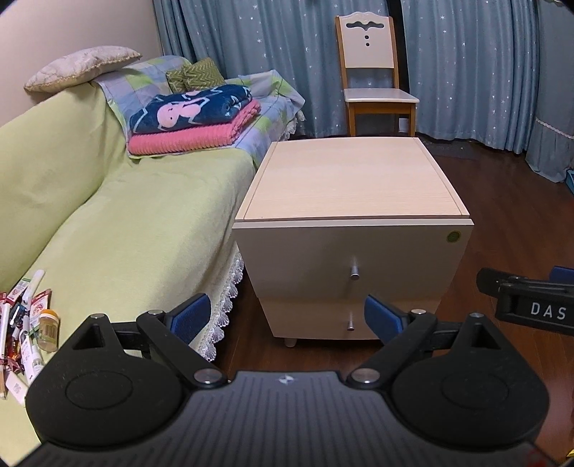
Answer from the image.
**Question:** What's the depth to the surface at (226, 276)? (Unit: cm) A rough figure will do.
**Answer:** 73 cm

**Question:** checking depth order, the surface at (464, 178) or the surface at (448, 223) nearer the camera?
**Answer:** The surface at (448, 223)

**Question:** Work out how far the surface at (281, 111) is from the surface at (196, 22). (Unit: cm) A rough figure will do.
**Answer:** 87 cm

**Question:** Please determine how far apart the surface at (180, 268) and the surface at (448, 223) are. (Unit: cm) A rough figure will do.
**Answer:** 49 cm

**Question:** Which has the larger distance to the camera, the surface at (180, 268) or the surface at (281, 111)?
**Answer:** The surface at (281, 111)

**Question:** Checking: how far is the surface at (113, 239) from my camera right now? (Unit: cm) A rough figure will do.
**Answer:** 56 cm

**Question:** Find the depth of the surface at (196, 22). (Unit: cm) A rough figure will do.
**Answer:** 120 cm

